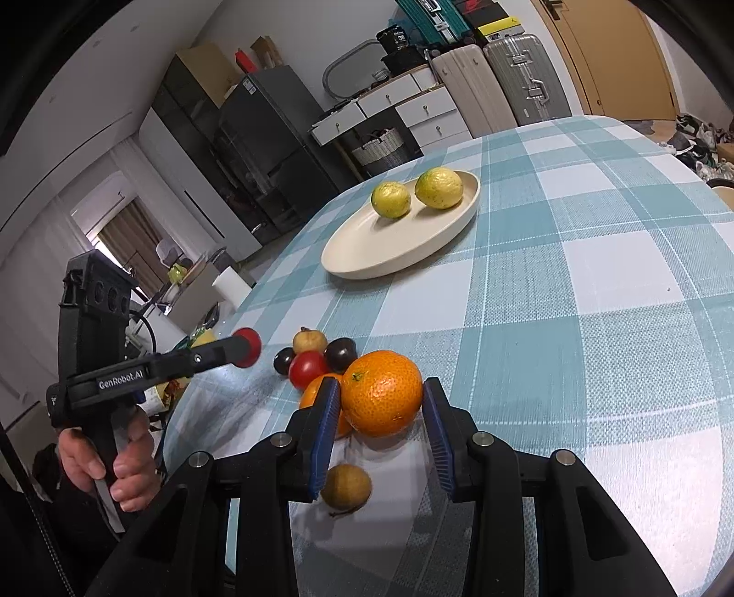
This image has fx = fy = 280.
Prompt: What's the camera's distance to the spot at pixel [421, 553]? (Unit: mm)
Response: I'd say 92 millimetres.

Prompt: How far is the spot at pixel [507, 251] located from the spot at pixel [247, 247]? (Unit: mm)
Response: ~3378 millimetres

Prompt: Say the depth of the spot at pixel [596, 198]. (Unit: mm)
Response: Maybe 181 millimetres.

Prompt: Depth check: which is nearer the camera, the spot at pixel [369, 106] or the spot at pixel [351, 531]?
Response: That would be the spot at pixel [351, 531].

Prompt: How far from the camera would you say the spot at pixel [247, 247] is? (Unit: mm)
Response: I'd say 3018 millimetres.

Prompt: If you measured from the camera, would the spot at pixel [397, 490] or the spot at pixel [507, 251] be closer?
Response: The nearer one is the spot at pixel [397, 490].

Prompt: Calculate the distance from the spot at pixel [351, 531] to the spot at pixel [397, 490]. (Unit: mm)
Response: The distance is about 35 millimetres.

Prompt: Between the spot at pixel [369, 106] and the spot at pixel [421, 553], what's the distance? (Unit: mm)
Response: 1944 millimetres or so.

